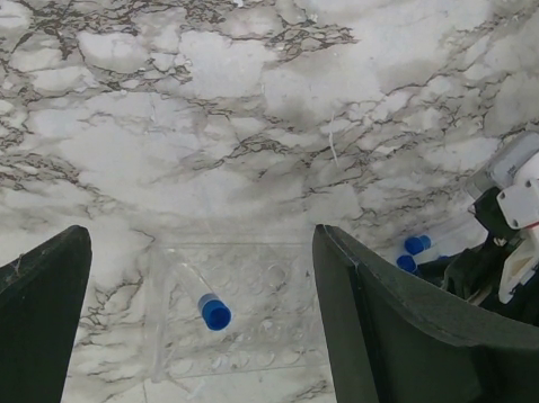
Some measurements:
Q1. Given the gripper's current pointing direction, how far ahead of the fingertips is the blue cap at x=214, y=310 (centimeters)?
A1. 2.1 cm from the fingertips.

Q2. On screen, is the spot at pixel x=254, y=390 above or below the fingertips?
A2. The spot at pixel x=254, y=390 appears below the fingertips in the photo.

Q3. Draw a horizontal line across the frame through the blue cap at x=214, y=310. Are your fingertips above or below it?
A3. The fingertips appear above the blue cap at x=214, y=310 in the frame.

